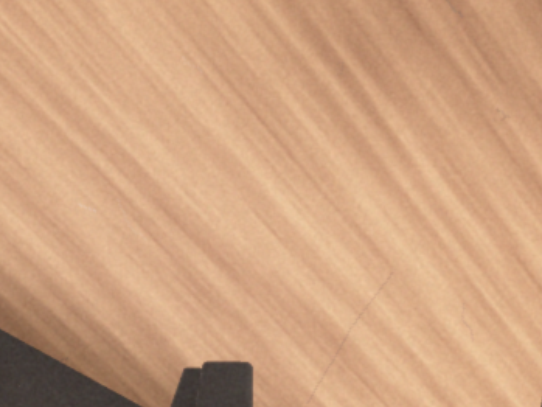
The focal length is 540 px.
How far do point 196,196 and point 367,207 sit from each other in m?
0.055

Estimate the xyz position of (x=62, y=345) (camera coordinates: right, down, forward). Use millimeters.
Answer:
(-76, 52, 192)

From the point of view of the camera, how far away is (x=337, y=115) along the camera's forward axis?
6.66 inches

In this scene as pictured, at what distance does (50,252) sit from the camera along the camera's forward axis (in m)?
0.181

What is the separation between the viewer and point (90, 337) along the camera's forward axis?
0.628 ft

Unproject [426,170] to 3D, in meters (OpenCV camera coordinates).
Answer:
(0.049, -0.010, 0.175)

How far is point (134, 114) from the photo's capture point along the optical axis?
168 millimetres

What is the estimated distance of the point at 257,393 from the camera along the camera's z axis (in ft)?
0.653

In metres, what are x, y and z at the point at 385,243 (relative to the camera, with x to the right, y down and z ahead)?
(0.038, 0.013, 0.182)

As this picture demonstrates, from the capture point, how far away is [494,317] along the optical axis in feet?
0.625

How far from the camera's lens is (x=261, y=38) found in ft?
0.533

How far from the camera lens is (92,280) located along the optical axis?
18.5 cm

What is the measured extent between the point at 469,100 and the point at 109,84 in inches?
4.27

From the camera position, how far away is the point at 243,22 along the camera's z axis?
161 mm
